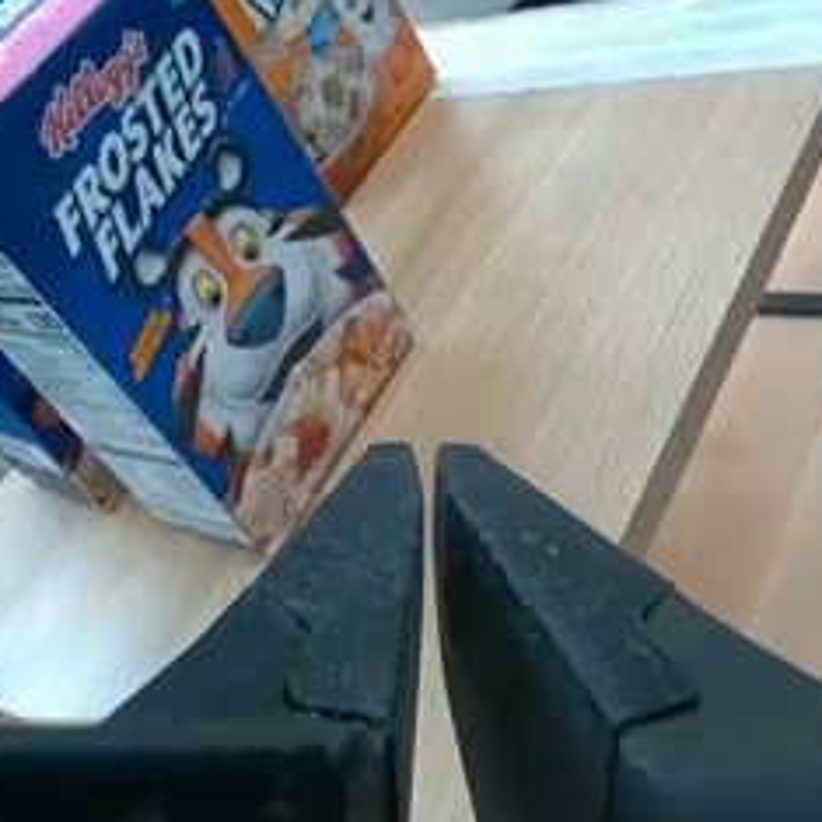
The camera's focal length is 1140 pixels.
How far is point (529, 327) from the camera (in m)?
0.278
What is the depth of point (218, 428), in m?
0.247
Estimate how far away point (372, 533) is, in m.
0.084
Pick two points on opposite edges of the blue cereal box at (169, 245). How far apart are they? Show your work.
True span ≈ 7.9 cm
Opposite edges: (28, 375), (291, 133)
Apparent span = √((291 − 28)² + (375 − 133)²) = 357 px
